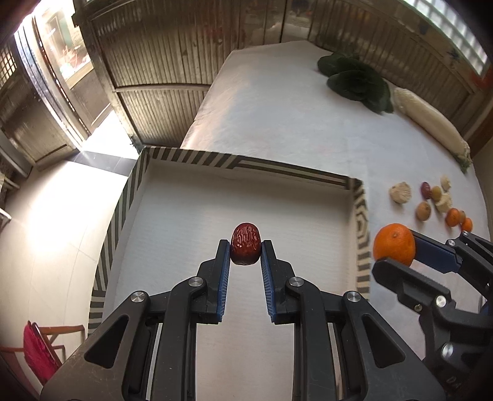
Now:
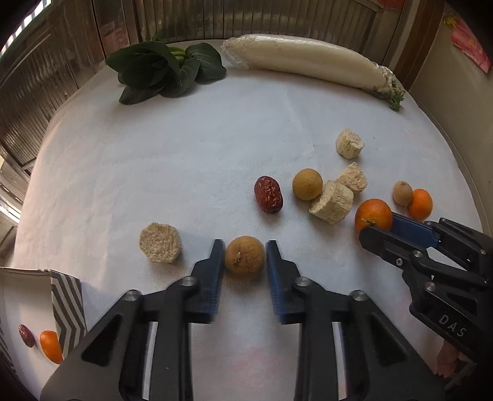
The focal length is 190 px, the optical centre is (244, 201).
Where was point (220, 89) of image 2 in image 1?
[394, 120]
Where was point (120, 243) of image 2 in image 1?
[375, 185]
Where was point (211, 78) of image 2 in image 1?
[388, 109]
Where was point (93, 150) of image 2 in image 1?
[330, 115]
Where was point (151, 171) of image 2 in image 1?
[381, 154]
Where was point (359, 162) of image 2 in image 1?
[447, 193]
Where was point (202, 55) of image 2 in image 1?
[385, 91]
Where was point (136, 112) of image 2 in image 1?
[352, 107]
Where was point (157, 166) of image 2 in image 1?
[383, 153]
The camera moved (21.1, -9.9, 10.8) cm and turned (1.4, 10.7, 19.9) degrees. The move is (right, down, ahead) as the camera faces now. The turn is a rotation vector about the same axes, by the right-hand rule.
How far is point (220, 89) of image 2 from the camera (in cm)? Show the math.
In image 1: (394, 120)
Lens distortion: too large to triangulate
Depth ~ 21.4 cm
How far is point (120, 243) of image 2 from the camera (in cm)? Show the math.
In image 1: (375, 185)
Lens distortion: too large to triangulate
Depth ~ 12.3 cm
